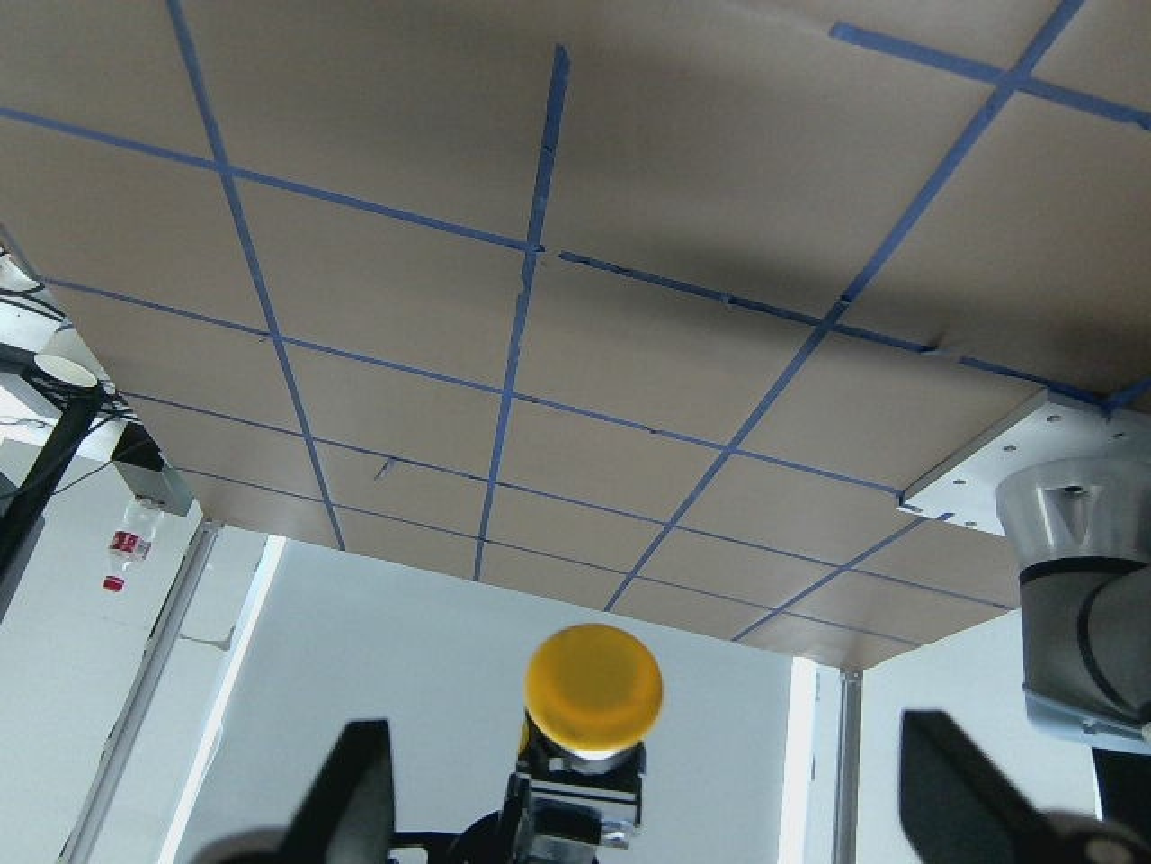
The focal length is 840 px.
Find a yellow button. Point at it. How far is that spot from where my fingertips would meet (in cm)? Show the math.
Where the fingertips would meet: at (640, 733), depth ≈ 16.0 cm
Yellow button: at (594, 684), depth ≈ 29.1 cm
Forward = object depth - fingertip depth = 29.1 - 16.0 = 13.1 cm
Right of the fingertips ≈ -0.7 cm
Down from the fingertips ≈ 3.0 cm
Distance = √(forward² + right² + down²) = √(13.1² + (-0.7)² + 3.0²) = 13.5 cm
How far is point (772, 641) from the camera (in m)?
1.472
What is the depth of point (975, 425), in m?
0.748
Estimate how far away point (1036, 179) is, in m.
0.500
